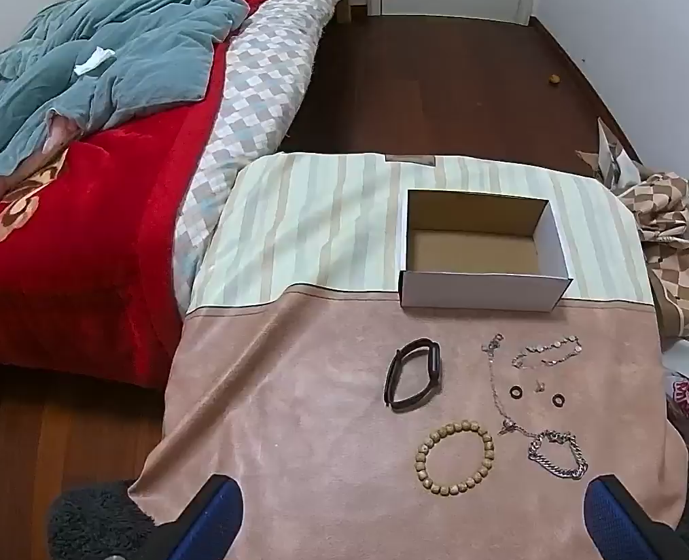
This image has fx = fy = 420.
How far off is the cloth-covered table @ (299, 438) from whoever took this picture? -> roughly 0.395 m
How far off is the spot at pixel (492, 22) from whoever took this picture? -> roughly 2.054 m
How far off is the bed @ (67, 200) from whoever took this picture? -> roughly 0.582 m
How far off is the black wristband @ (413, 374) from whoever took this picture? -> roughly 0.424 m
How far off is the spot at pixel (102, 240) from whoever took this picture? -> roughly 0.523 m
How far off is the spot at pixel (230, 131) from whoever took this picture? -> roughly 0.674 m
